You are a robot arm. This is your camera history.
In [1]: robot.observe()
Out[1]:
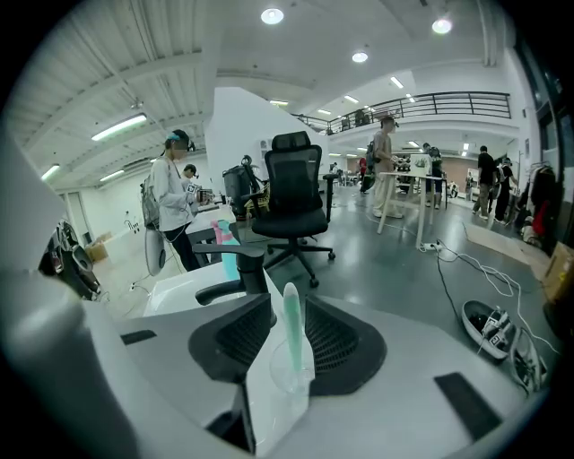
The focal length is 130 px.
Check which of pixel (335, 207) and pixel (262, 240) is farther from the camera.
pixel (335, 207)

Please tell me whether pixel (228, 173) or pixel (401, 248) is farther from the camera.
pixel (228, 173)

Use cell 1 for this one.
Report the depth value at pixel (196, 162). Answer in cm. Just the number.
416

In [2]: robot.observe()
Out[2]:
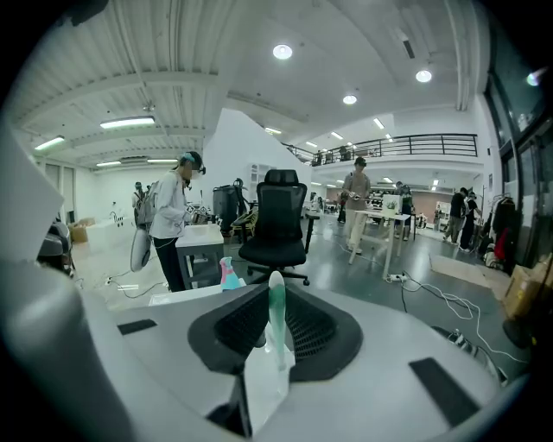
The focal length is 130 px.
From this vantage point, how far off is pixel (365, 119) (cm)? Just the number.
471

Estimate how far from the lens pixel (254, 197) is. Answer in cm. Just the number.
395

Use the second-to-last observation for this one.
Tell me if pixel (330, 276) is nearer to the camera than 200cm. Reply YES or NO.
YES

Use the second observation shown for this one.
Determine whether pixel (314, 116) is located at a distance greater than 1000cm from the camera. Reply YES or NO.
NO

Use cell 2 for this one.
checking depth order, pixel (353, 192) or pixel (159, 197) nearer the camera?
pixel (159, 197)

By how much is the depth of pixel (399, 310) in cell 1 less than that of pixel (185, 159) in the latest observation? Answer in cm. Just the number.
39

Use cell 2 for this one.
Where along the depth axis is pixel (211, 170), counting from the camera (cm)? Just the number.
287

